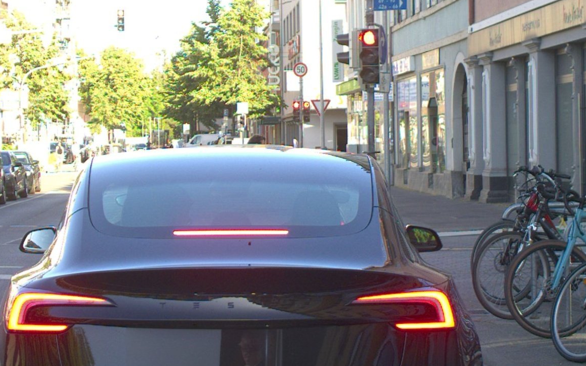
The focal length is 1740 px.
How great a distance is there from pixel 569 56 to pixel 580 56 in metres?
0.21

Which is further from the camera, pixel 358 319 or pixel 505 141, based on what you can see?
pixel 505 141

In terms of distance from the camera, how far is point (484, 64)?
133 feet

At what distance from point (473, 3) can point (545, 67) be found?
9.65 metres

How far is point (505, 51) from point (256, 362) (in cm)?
3202

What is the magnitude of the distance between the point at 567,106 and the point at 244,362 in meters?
27.3

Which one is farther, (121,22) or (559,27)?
(121,22)

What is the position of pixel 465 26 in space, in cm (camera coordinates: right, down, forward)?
(427, -386, 4321)

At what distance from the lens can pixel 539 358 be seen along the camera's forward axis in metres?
11.7

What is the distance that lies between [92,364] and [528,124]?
32.3 meters

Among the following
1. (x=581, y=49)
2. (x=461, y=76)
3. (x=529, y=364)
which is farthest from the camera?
(x=461, y=76)

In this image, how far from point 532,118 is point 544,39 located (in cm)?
291

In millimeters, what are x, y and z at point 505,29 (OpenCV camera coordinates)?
(4510, -3235, 37061)

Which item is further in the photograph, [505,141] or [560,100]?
[505,141]

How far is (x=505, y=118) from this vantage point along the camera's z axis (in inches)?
1477

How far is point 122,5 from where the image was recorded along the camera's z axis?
211ft

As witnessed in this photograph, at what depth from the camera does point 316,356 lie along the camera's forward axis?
563cm

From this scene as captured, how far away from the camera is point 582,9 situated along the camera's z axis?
29.8 metres

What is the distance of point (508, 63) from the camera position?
37.4 metres

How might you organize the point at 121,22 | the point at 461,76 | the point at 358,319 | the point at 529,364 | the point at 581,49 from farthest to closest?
1. the point at 121,22
2. the point at 461,76
3. the point at 581,49
4. the point at 529,364
5. the point at 358,319

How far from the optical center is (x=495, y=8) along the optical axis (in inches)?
1529

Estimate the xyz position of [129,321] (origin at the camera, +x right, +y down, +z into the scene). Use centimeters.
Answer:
(-54, 46, 575)

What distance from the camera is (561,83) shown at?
3247 centimetres
